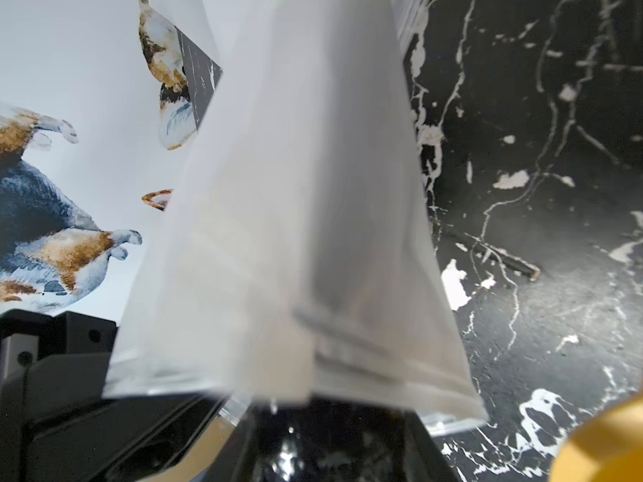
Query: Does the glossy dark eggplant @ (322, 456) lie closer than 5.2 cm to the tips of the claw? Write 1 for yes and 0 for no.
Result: 1
